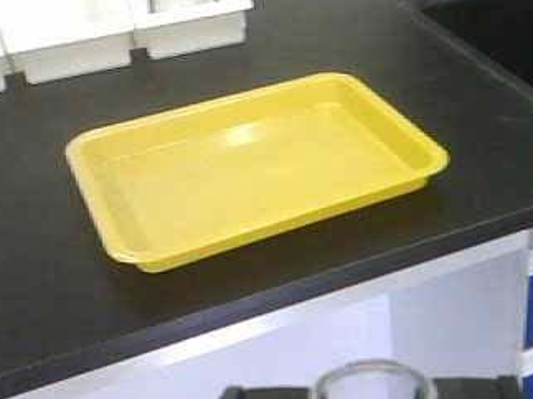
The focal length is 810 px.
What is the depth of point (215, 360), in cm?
117.3
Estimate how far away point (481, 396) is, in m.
0.12
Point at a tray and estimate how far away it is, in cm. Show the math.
Position in the image: (195, 182)
Opposite edges: (91, 212), (397, 114)
Apparent span = √((397 − 91)² + (212 − 114)²) = 321 px
Actual span ≈ 32.9 cm
Distance = focal length × actual span ÷ apparent span = 810 × 32.9 ÷ 321 = 83.0 cm
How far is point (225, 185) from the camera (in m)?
0.83
